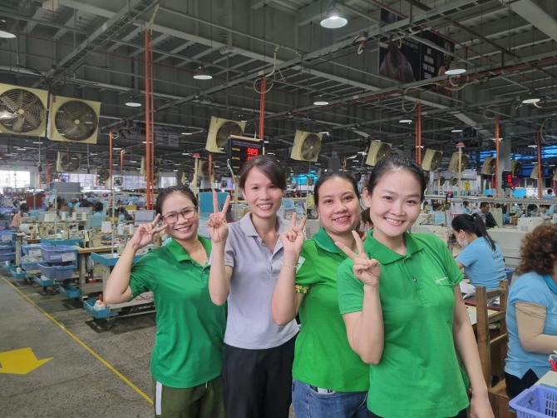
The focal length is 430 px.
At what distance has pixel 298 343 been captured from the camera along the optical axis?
1.59 meters

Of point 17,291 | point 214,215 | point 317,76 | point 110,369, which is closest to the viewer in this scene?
point 214,215

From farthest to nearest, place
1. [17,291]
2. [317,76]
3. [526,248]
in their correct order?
[317,76] > [17,291] > [526,248]

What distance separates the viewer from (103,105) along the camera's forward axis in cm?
1277

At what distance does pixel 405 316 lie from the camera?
1.27 m

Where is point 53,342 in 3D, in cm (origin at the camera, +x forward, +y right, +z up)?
(491, -260, -154)

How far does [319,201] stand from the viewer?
1.79m

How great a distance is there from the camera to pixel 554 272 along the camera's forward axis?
220 cm

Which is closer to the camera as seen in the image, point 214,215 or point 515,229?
point 214,215

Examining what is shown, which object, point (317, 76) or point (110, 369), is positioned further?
point (317, 76)

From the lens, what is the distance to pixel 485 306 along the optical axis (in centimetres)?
251

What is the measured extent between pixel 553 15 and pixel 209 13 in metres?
5.18

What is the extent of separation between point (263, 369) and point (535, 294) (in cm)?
141

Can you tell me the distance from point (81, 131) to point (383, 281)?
6951 mm

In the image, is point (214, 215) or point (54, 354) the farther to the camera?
point (54, 354)

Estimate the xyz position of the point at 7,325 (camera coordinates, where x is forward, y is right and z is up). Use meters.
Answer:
(5.53, -3.52, -1.52)

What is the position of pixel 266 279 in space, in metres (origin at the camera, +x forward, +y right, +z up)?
(1.72, -0.05, -0.28)

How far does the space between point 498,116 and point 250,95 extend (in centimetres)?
744

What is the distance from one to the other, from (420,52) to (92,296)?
6685 mm

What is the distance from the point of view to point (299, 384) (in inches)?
61.2

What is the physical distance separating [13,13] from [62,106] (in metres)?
1.54

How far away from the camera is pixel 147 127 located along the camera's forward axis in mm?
6156

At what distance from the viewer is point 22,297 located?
6988 mm
